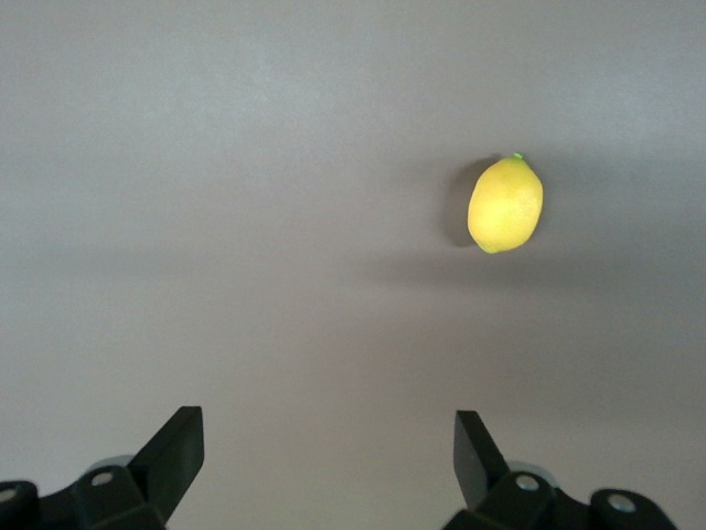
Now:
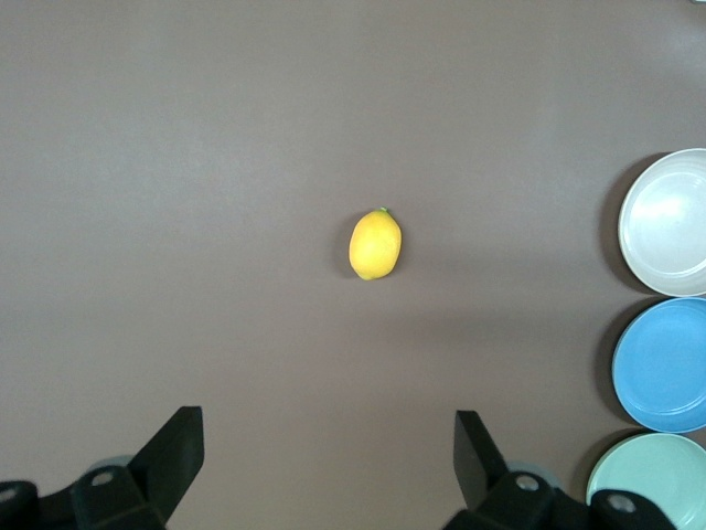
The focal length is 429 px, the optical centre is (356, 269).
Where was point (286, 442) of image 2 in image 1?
[378, 432]
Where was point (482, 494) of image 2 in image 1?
on the gripper
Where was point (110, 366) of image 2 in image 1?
[178, 345]
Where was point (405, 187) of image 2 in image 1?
[546, 121]
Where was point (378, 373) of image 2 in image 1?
[492, 361]
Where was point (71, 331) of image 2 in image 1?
[131, 307]
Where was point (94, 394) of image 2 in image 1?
[163, 375]
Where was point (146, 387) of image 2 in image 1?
[218, 368]
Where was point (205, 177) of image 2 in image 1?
[275, 116]
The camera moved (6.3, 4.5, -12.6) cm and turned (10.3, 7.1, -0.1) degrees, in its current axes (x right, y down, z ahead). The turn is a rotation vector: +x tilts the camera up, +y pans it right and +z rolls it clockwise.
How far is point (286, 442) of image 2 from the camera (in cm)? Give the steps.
Match in image 1: (378, 432)
Lens distortion: small
Without the rotation = (378, 432) rotated by (-10.3, -7.1, 0.1) degrees = (324, 528)
Disparity in y = 528 - 442 = 86 px
Pixels from centre = 528 - 269 = 259 px
Depth = (focal length × move down - pixels from centre × move ahead) / disparity = (429 × 4.5 - 259 × (-12.6)) / 86 = (1930.5 - (-3263.4)) / 86 = 5193.9 / 86 = 60.4 cm
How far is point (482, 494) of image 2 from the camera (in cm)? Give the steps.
Match in image 1: it moves with the camera, so can't triangulate
Depth ≈ 11.6 cm
